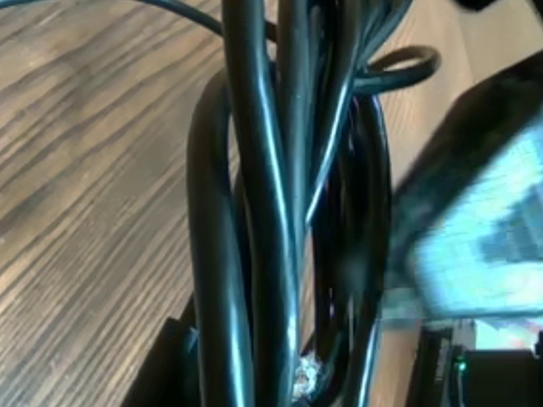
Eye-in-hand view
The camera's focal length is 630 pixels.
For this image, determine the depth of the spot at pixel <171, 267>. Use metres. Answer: The depth of the spot at pixel <171, 267> is 0.244 metres.
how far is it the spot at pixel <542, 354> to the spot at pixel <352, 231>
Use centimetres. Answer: The segment joining the spot at pixel <542, 354> and the spot at pixel <352, 231> has a length of 38.9 centimetres.
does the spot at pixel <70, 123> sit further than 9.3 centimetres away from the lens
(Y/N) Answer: Y
